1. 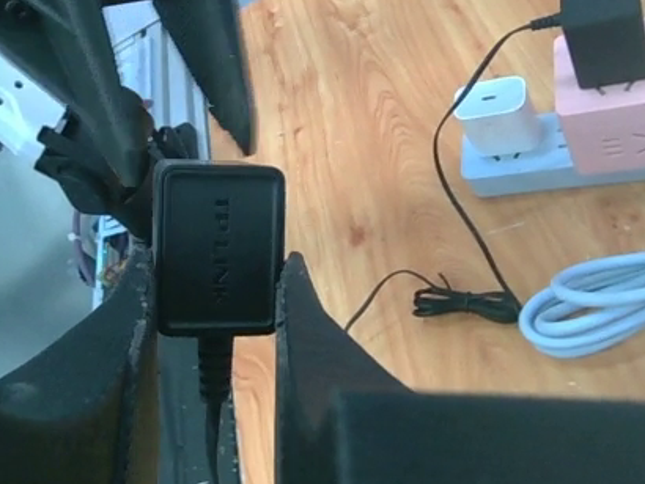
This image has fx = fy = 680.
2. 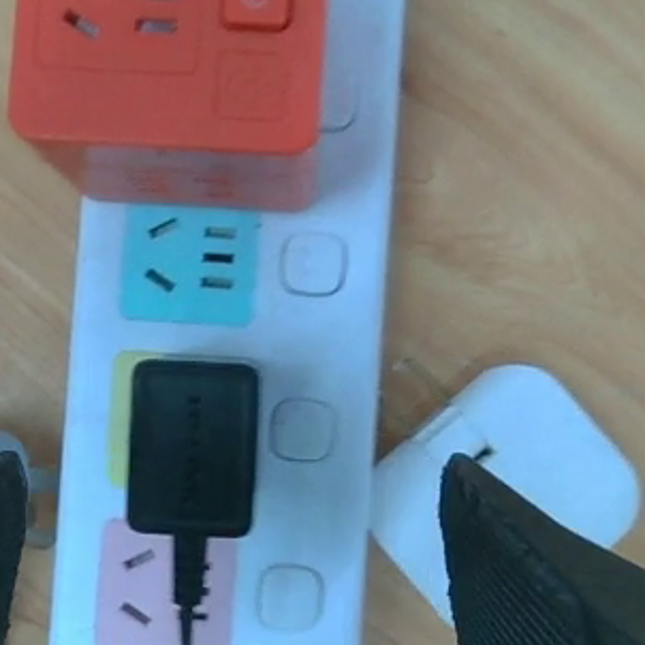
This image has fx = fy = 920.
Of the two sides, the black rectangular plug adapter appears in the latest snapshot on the left.
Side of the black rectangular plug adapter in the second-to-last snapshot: left.
